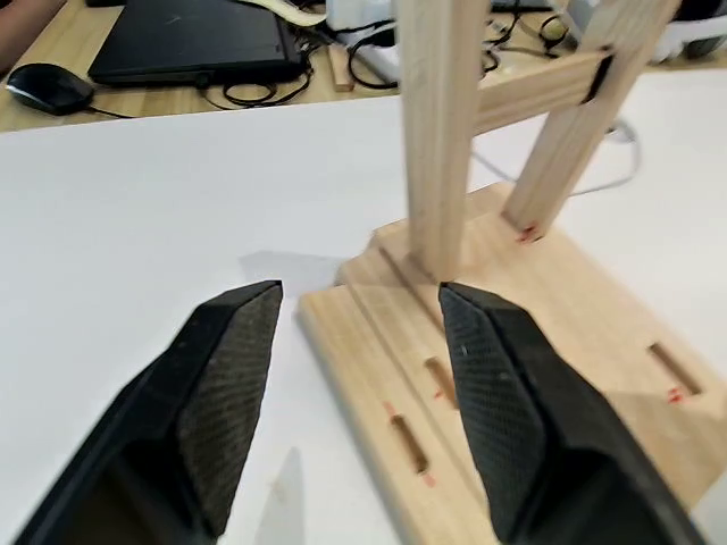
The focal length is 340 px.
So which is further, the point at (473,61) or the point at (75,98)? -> the point at (75,98)
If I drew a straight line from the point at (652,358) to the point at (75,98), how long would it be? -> ~60.9 cm
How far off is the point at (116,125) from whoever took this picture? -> ~38.7 cm
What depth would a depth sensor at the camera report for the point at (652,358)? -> ~21.8 cm
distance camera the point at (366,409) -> ~19.8 cm
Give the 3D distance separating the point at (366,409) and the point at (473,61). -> ~17.8 cm
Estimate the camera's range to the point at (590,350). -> ~21.9 cm
